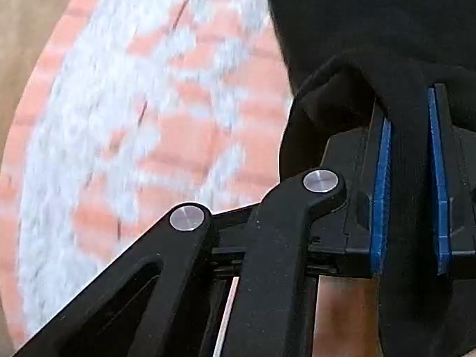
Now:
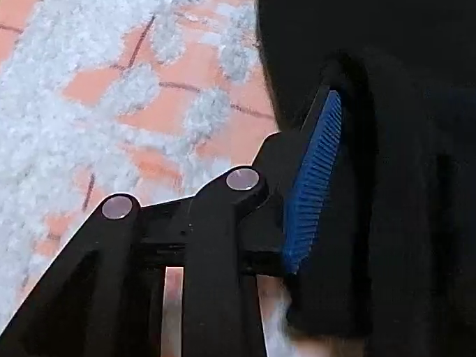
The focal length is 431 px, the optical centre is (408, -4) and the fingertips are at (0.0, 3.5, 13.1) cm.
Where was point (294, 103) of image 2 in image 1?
[299, 51]
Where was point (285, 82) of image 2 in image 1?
[289, 33]
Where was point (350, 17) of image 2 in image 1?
out of view
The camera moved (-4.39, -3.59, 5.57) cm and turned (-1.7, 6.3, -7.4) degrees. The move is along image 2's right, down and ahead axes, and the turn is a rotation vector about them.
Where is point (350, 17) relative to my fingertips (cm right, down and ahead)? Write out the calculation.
In image 1: out of view, so can't triangulate
Depth ≈ 20.4 cm
Right of the camera = (x − centre x) × depth ÷ focal length = (350 − 408) × 20.4 ÷ 431 = -2.7 cm
Down from the camera = (y − centre y) × depth ÷ focal length = (17 − (-4)) × 20.4 ÷ 431 = 1.0 cm
From the fingertips = (right, down, depth) − fingertips = (-2.7, 1.0, 20.4) − (0.0, 3.5, 13.1) = (-2.7, -2.5, 7.3) cm
Between the fingers? no
